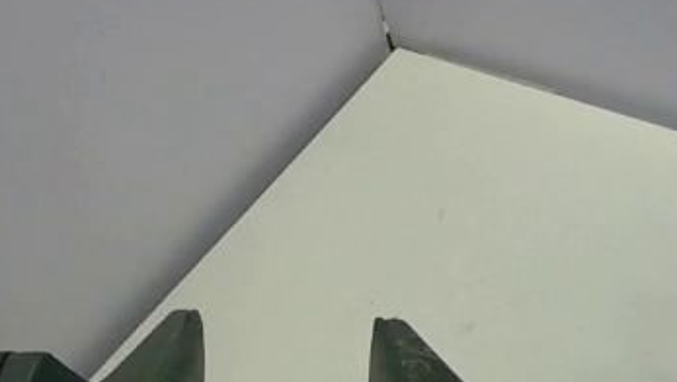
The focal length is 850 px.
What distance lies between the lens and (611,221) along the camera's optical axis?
0.779 meters

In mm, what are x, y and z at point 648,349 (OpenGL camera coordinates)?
(249, -128, -687)

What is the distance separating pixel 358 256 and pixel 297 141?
0.187m

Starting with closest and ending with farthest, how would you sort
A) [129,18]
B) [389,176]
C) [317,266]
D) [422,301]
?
[129,18] < [422,301] < [317,266] < [389,176]

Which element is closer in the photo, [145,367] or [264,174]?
[145,367]

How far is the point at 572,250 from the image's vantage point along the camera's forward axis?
76.9cm

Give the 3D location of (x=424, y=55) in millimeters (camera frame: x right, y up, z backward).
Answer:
(99, 157, -998)

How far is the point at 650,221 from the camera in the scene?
767 millimetres

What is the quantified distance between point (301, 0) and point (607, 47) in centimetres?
30.8

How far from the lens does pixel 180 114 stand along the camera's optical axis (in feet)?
2.654

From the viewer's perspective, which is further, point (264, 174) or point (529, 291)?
point (264, 174)

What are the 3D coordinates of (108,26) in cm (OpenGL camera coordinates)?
(-19.6, 13.9, -71.6)

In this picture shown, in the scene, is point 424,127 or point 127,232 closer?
point 127,232

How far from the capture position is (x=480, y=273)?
0.779 meters

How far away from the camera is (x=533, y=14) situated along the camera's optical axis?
846 mm

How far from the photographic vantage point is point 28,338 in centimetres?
75.3

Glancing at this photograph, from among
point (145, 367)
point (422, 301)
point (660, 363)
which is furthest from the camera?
point (422, 301)

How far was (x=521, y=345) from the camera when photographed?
72.0 cm

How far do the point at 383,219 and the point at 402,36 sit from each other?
26.0 cm

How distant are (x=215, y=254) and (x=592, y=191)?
1.241ft

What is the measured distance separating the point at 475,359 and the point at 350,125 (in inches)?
13.17

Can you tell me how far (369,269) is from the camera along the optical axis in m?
0.814

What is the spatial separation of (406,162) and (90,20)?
0.355 m
